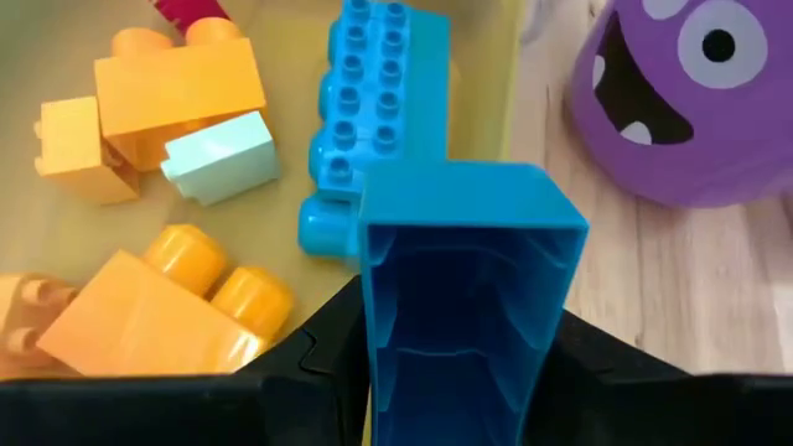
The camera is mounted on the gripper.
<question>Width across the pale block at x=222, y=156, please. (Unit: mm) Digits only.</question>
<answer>42</answer>
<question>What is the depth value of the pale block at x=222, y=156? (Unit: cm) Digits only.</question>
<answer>15.5</answer>
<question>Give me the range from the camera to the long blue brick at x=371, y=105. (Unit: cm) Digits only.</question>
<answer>16.0</answer>
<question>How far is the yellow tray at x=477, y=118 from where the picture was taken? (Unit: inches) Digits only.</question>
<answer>8.4</answer>
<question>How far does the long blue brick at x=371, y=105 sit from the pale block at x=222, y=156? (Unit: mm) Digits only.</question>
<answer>61</answer>
